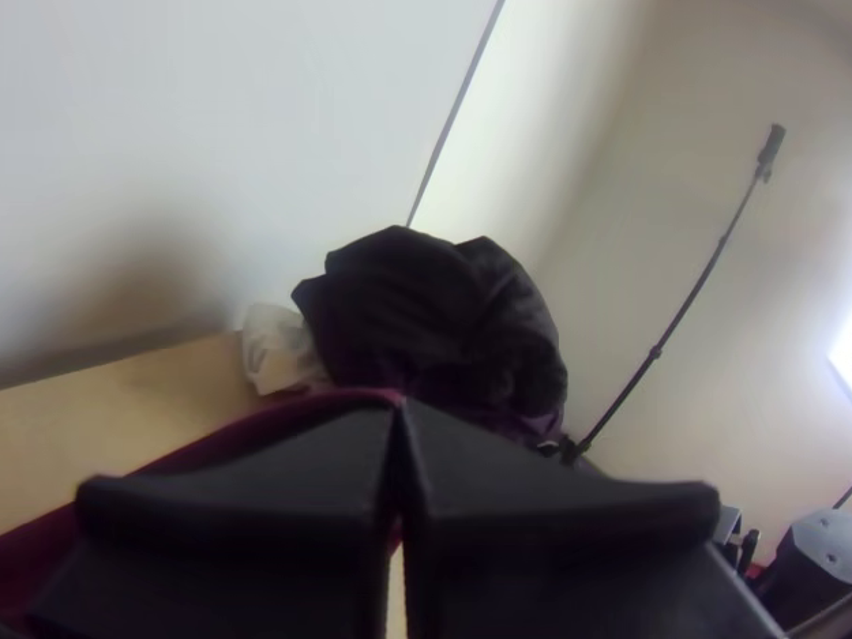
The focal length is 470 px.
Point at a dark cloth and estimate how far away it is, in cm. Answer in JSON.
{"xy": [426, 312], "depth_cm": 43.7}
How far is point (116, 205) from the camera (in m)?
0.478
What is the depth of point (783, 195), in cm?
112.6
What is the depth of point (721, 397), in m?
1.331
